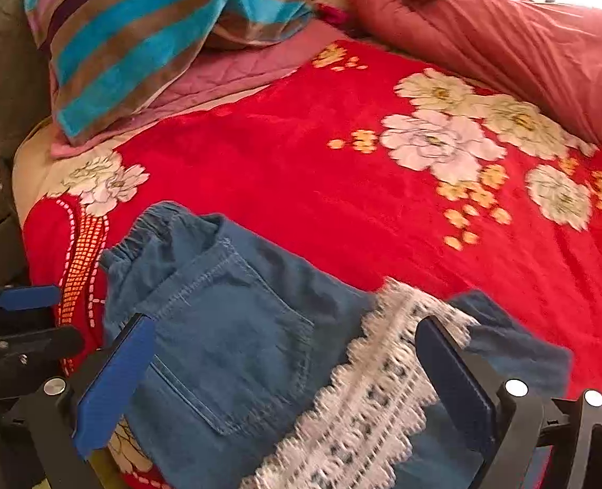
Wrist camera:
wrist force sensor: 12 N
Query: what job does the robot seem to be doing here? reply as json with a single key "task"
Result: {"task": "handling or folding a piece of clothing on a bed"}
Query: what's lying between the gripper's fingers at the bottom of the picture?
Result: a denim garment with lace trim
Query: Camera-to-point at (447, 156) range in cm?
Result: 35.3 cm
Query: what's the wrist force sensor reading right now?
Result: the wrist force sensor reads 12 N.
Query: Find out if the striped towel near (161, 14) is farther than 60 cm from the camera
Reply YES or NO.
Result: NO
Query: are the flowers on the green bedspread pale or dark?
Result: they're pale, but the bedspread is red
